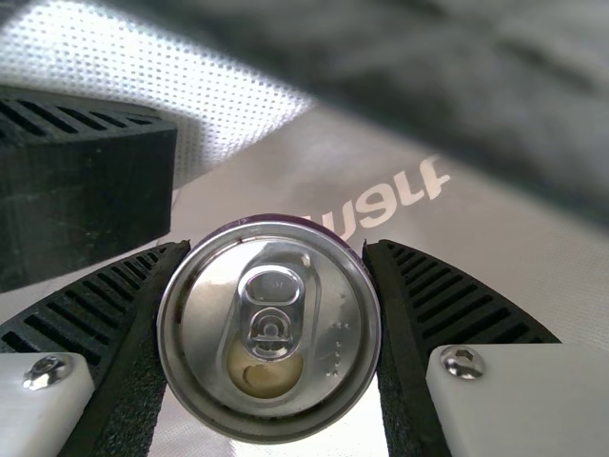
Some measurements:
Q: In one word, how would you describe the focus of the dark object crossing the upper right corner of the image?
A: Blurry
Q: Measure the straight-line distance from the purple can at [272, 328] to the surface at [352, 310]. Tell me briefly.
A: Going straight from the purple can at [272, 328] to the surface at [352, 310] covers 0.8 inches.
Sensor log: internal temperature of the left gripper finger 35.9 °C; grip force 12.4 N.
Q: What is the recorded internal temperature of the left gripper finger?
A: 35.9 °C
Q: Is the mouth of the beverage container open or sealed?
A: The mouth of the container is open.
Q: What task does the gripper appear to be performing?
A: The gripper appears to be grasping a drink can between its two fingers.
